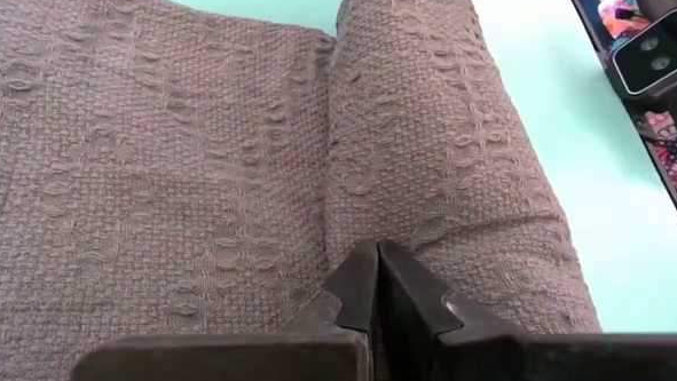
Operator: Kindly provide the distance between point (454, 284) and point (434, 148). Measure in cm.
Robot: Around 4.1 centimetres.
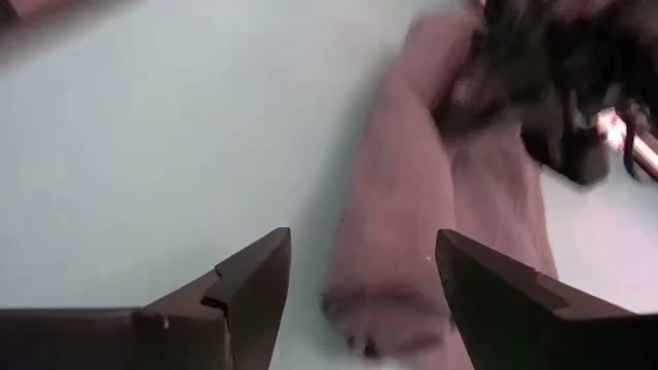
Operator: Kindly provide the distance between point (300, 24) and point (152, 252). Measure in cm.
Robot: Around 22.7 centimetres.
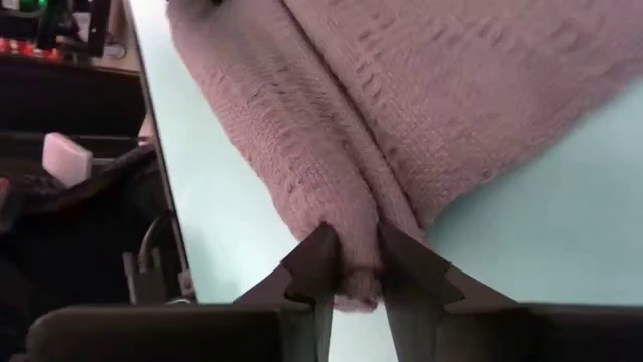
Operator: Kindly provide the distance between point (572, 283) and point (533, 203). Measure in cm.
Robot: Around 3.1 centimetres.
